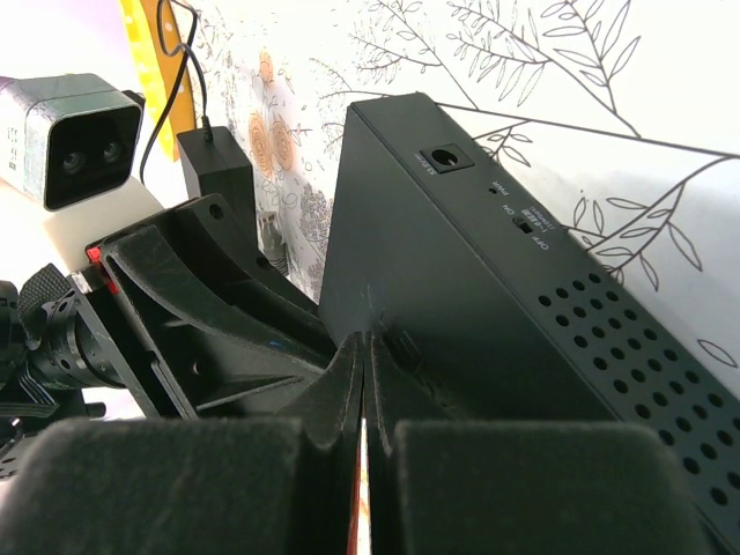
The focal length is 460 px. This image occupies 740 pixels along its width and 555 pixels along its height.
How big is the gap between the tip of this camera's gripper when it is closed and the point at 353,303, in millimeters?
15

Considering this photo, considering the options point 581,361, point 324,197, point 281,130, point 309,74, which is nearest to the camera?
point 581,361

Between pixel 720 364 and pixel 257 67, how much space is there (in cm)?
24.2

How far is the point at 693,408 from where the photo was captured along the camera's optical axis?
8.0 cm

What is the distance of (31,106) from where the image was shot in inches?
6.06

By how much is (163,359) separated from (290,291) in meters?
0.06

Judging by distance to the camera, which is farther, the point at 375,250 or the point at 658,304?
the point at 375,250

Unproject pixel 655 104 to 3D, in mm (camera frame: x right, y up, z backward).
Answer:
(50, 31, -79)

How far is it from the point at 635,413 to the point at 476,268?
3.9 centimetres

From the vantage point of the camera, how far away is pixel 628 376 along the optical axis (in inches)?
3.16

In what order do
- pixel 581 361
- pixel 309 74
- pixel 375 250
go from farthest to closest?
pixel 309 74
pixel 375 250
pixel 581 361

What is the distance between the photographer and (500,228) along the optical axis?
99mm

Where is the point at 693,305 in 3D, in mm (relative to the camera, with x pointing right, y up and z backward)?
(60, -4, -83)

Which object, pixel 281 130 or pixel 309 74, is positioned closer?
pixel 309 74

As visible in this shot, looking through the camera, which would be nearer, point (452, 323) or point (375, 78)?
point (452, 323)

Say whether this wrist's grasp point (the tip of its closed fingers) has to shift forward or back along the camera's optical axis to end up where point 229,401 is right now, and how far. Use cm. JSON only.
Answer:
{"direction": "forward", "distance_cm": 5.0}

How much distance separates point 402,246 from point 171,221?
0.414ft

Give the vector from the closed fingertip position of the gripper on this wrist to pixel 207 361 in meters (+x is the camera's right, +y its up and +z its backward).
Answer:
(-0.068, -0.014, -0.043)

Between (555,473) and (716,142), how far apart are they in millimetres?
70

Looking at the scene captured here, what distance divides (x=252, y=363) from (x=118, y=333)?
57mm

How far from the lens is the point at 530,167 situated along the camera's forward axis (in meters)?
0.11

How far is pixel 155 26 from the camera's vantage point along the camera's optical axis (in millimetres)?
362

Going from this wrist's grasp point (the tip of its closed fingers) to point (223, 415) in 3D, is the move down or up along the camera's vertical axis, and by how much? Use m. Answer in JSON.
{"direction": "down", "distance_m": 0.039}

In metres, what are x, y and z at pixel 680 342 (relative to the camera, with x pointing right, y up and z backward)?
(0.060, -0.012, -0.087)

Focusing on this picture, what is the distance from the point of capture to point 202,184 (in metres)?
0.30

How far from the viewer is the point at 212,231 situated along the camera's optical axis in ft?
0.65

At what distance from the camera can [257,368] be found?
0.610ft
